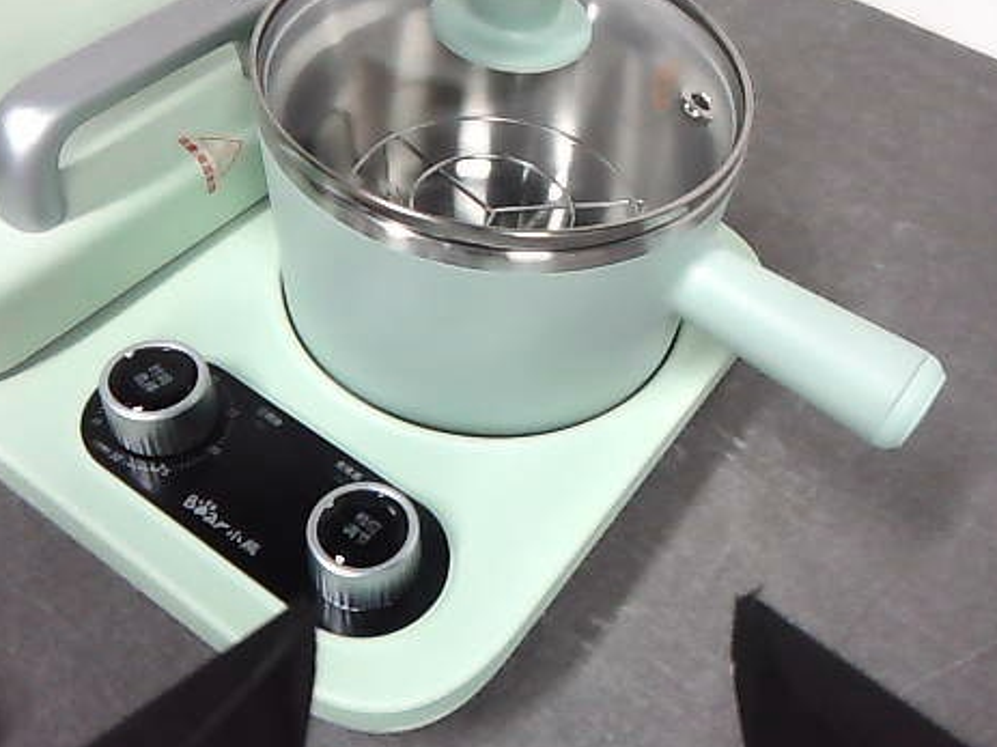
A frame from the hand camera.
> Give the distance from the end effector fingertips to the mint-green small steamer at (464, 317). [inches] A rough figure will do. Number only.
7
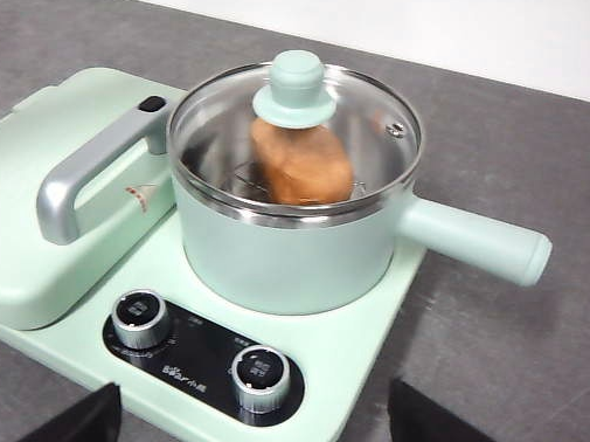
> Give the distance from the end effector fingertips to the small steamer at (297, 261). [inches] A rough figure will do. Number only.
7
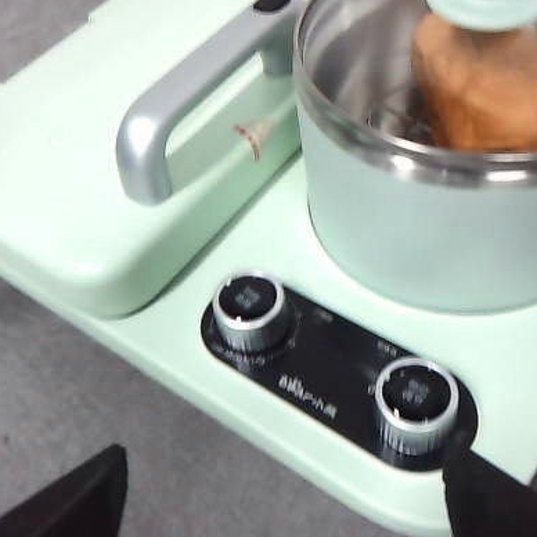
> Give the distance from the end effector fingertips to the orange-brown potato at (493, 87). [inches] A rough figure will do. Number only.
8
